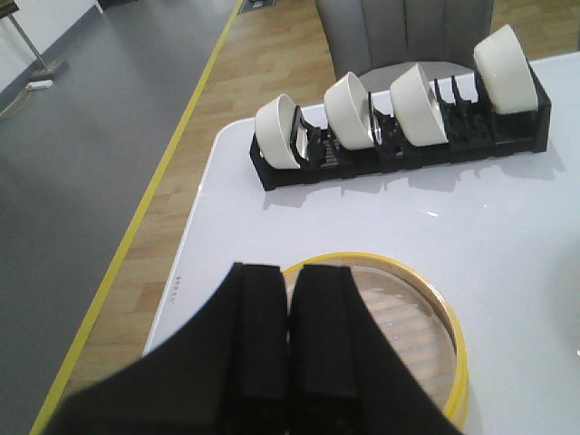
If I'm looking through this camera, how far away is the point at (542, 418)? 0.383m.
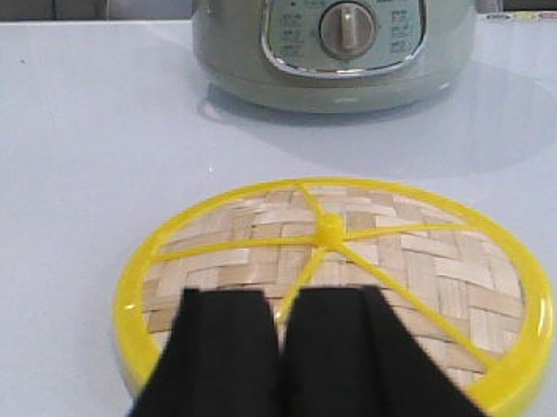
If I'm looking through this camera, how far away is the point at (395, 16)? 0.552m.
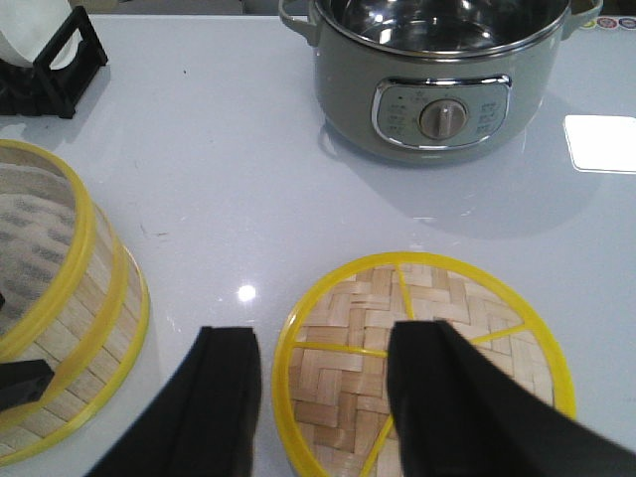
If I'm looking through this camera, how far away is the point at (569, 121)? 0.550m.
